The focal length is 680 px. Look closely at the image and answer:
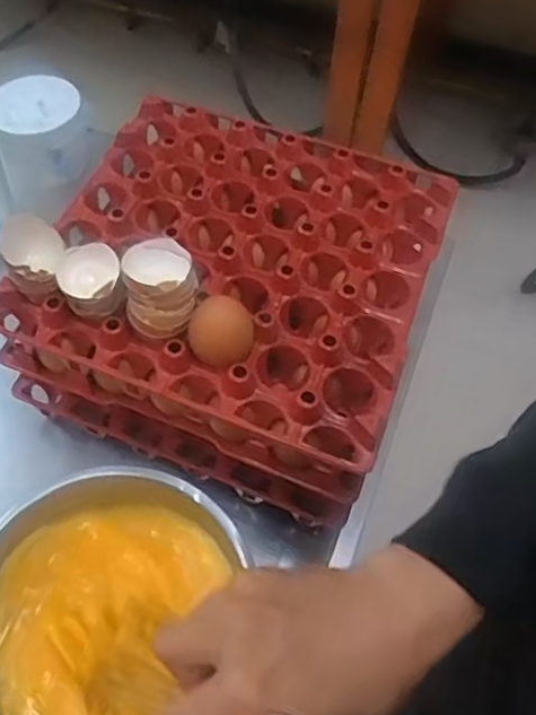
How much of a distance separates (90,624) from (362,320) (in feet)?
0.953

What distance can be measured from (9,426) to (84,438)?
0.215 feet

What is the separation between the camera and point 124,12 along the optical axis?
8.026ft

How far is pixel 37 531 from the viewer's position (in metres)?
0.508

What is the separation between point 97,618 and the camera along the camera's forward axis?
0.494 metres

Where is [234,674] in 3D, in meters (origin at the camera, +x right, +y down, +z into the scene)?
(-0.015, 0.131, 0.294)

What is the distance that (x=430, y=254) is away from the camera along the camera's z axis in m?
0.537

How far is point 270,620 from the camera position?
12.03 inches

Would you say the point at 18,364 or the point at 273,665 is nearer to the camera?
the point at 273,665

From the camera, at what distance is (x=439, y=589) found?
1.060 feet

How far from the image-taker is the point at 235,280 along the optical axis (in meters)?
0.518

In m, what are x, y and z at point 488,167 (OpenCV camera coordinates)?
(0.685, -0.597, 2.159)

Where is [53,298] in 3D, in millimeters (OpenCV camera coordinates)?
(-152, -42, 468)

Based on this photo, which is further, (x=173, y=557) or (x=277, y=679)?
(x=173, y=557)

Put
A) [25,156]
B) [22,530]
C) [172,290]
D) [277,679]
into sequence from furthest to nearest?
[25,156]
[22,530]
[172,290]
[277,679]

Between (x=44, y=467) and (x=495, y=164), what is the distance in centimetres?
193.3

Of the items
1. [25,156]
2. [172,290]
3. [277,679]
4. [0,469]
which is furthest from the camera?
[25,156]

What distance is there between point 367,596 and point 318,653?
3.4cm

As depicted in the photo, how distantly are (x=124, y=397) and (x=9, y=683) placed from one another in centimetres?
20.3

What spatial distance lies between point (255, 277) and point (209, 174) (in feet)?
0.386

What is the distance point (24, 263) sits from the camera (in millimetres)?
460

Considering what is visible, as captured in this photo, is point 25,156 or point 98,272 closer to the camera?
point 98,272

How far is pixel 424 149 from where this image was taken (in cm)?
207.8
